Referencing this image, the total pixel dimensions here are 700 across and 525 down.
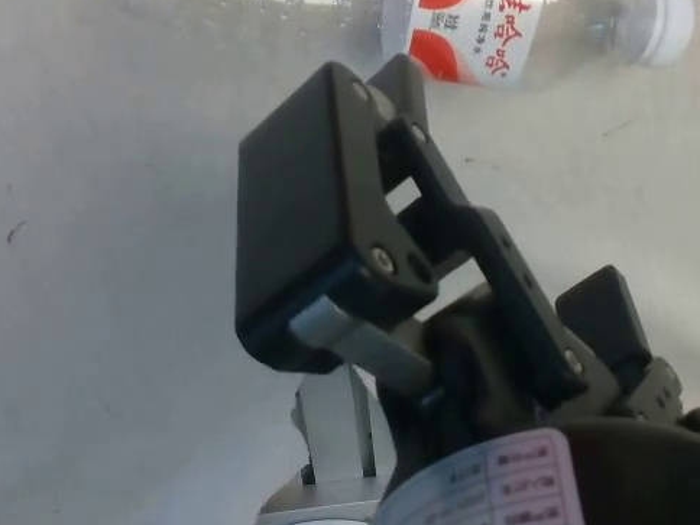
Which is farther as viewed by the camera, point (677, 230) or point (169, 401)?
point (169, 401)

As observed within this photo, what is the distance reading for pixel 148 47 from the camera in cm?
39.4

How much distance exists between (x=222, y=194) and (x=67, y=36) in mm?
98

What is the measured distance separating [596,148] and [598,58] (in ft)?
0.237

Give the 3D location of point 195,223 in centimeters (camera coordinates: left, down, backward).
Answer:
(7.7, -1.9, -44.9)

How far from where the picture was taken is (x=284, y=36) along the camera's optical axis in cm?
39.5

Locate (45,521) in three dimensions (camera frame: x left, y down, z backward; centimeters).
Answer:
(19.6, 16.8, -57.4)

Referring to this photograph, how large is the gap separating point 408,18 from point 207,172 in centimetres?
14.5

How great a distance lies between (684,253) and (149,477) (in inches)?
13.71

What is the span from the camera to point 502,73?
13.62 inches

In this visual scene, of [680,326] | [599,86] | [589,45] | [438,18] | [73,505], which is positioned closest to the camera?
[438,18]

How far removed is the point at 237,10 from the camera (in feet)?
1.270

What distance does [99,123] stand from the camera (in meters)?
0.415

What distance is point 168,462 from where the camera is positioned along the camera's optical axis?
0.546 metres

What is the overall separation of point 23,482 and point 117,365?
0.384 feet

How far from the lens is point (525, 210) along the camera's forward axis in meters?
0.456

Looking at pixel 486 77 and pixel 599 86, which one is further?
pixel 599 86

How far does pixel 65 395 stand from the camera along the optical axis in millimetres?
511

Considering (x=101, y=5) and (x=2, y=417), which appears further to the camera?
(x=2, y=417)

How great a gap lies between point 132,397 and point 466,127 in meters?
0.248

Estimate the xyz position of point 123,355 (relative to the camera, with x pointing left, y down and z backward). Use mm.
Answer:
(126, 52, -497)

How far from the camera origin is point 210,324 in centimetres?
48.7

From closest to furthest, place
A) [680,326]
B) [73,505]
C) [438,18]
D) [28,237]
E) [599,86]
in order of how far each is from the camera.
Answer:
1. [438,18]
2. [599,86]
3. [28,237]
4. [680,326]
5. [73,505]
